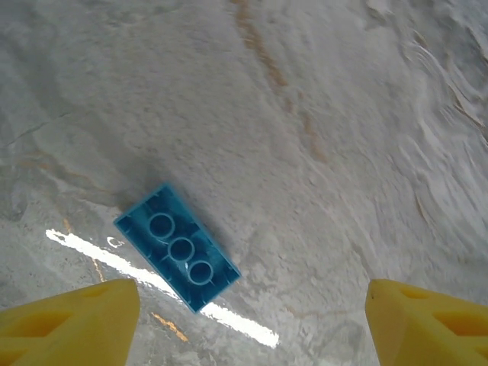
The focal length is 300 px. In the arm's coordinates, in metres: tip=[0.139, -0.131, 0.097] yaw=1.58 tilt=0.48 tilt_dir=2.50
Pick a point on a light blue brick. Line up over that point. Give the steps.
Light blue brick: at (177, 246)
Where the gripper would land: (211, 238)
Gap right in the image ≈ -0.019 m
Gap up in the image ≈ -0.003 m
Image right, in the arm's axes = (cos(yaw), sin(yaw)) = (cos(1.58), sin(1.58)) = (-0.009, 1.000)
Image up, in the arm's axes = (-sin(yaw), cos(yaw)) = (-1.000, -0.009)
Move = gap right × image right + gap up × image up = -0.019 × (-0.009, 1.000) + (-0.003) × (-1.000, -0.009) = (0.003, -0.019) m
New position = tip + move = (0.139, -0.131) + (0.003, -0.019) = (0.142, -0.150) m
Length of the move = √(0.003² + (-0.019)²) = 0.019 m
Lined up already (within 0.02 m)? 0.019 < 0.02, so yes
